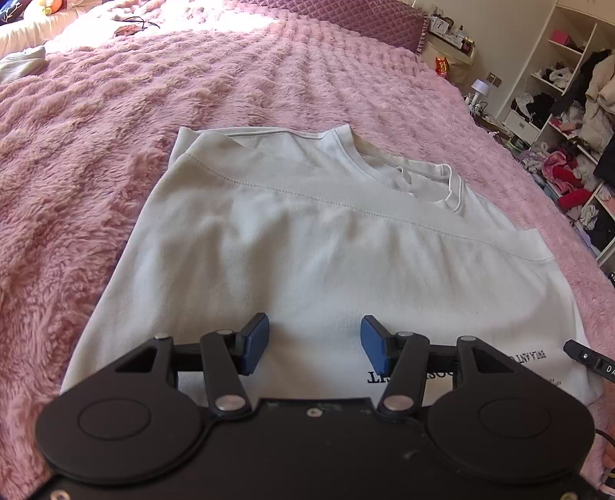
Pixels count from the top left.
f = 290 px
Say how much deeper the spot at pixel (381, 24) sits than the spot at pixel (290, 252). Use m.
Around 1.21 m.

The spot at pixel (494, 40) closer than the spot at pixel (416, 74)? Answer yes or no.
No.

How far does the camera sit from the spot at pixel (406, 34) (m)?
Around 1.44 m.

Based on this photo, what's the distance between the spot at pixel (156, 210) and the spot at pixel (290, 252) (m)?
Around 0.09 m.

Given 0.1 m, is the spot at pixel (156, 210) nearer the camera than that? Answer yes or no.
No.

